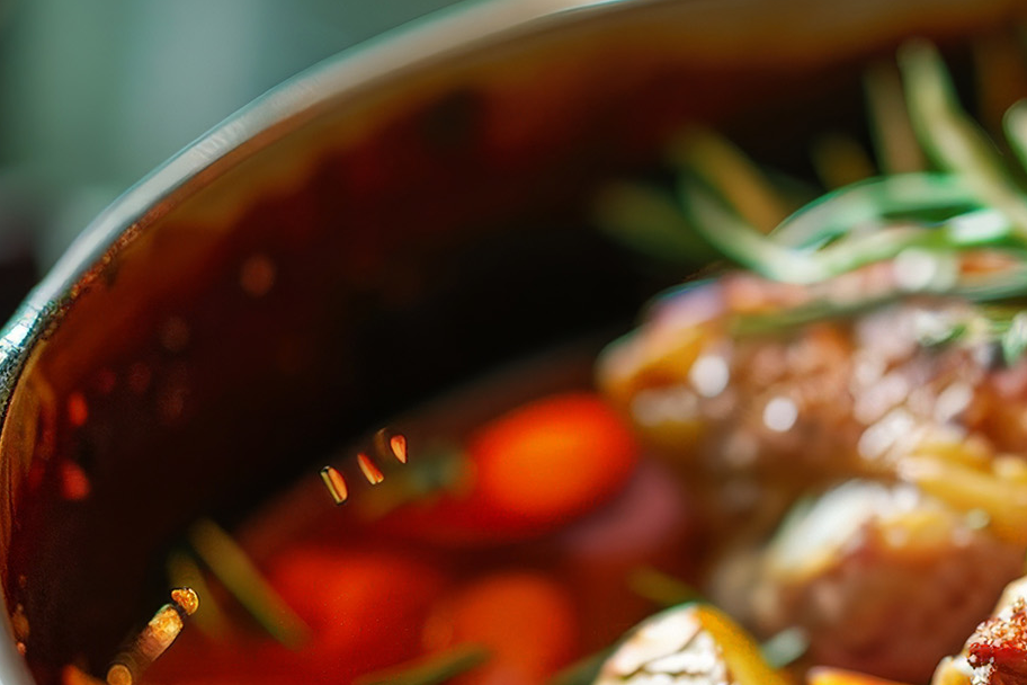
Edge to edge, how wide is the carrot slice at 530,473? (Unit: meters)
The carrot slice at 530,473: about 0.020 m.
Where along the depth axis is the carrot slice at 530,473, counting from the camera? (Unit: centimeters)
Roughly 42.1 cm.
